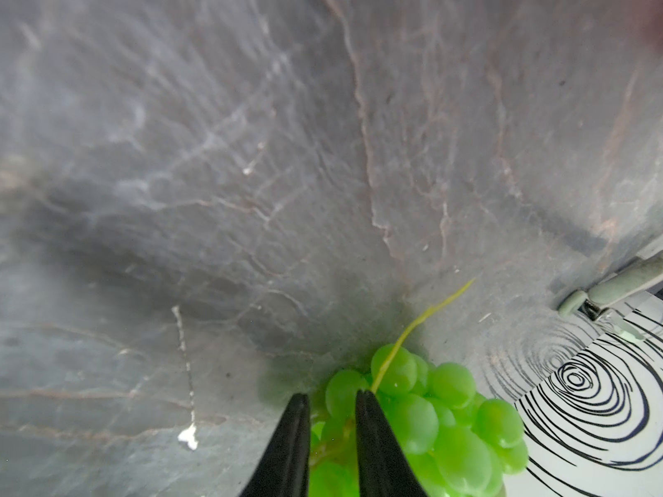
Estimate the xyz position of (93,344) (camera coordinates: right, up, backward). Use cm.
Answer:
(-5.2, -1.9, -6.1)

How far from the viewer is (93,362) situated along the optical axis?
63 mm

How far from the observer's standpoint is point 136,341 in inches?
2.56

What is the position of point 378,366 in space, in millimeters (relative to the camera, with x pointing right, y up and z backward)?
(19, -46, -116)

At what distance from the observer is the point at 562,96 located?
3.29 inches

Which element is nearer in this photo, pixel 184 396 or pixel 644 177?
pixel 184 396

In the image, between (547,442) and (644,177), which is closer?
(644,177)

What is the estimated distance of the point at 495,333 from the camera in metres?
0.182

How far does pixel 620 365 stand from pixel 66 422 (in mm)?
647

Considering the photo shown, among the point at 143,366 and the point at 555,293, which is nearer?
the point at 143,366

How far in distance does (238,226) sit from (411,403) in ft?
0.292

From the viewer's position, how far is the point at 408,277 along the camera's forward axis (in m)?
0.100

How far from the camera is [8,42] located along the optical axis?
0.110 ft

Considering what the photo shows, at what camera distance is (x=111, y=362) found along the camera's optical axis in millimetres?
65

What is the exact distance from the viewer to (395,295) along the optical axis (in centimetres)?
10.4

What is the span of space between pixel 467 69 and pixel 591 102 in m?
0.061

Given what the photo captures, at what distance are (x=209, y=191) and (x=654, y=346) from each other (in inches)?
26.35
